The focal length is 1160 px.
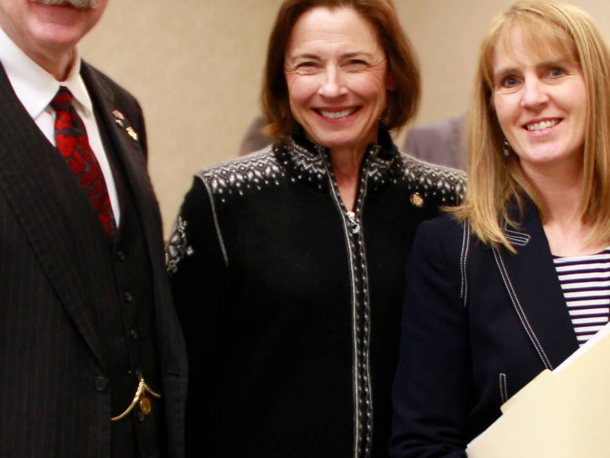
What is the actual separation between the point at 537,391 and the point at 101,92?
0.82 meters

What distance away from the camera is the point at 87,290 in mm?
1631

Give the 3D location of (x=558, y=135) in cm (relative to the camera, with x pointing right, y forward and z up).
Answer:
(38, 174, 14)

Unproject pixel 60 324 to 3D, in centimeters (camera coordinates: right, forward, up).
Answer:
(-33, 160, -13)

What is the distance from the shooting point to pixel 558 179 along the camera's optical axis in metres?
1.81

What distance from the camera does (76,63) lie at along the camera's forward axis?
179 cm

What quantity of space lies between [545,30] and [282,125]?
1.68 feet

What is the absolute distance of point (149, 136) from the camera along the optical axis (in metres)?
6.84

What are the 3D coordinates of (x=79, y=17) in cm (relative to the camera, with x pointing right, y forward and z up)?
(-32, 166, 30)

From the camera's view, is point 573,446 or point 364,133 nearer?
point 573,446

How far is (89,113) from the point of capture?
1792mm

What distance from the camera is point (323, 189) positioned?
76.9 inches

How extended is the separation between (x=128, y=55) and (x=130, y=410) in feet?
16.4

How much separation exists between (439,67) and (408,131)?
1.90 metres

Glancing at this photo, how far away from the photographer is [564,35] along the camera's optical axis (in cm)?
173

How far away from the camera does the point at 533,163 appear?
1.78 meters

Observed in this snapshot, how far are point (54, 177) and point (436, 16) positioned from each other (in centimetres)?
549

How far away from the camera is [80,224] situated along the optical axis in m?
1.64

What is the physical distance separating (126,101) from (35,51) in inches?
13.2
